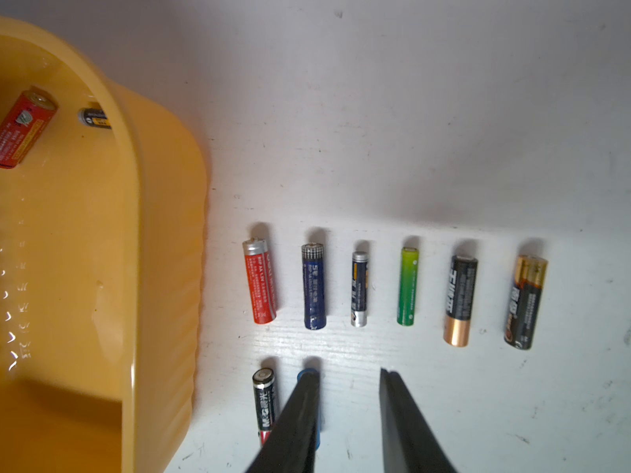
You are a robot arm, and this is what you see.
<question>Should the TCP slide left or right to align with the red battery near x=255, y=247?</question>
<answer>That's left.</answer>
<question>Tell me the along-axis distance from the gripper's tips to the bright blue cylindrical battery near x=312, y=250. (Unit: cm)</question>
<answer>That'd be 7cm.</answer>
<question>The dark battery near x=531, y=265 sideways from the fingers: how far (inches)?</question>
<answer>4in right to line up with the dark battery near x=531, y=265.</answer>
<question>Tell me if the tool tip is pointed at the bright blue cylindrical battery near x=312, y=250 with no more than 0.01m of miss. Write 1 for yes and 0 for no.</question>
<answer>0</answer>
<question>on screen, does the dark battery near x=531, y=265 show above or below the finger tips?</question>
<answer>The dark battery near x=531, y=265 appears above the finger tips in the 2D image.</answer>
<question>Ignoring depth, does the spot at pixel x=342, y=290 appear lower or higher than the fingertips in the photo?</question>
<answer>The spot at pixel x=342, y=290 is higher in the photo.</answer>
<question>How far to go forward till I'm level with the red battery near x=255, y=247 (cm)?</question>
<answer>Roughly 7cm ahead of the tips.</answer>
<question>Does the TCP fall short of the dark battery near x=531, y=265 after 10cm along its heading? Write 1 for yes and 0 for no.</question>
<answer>0</answer>
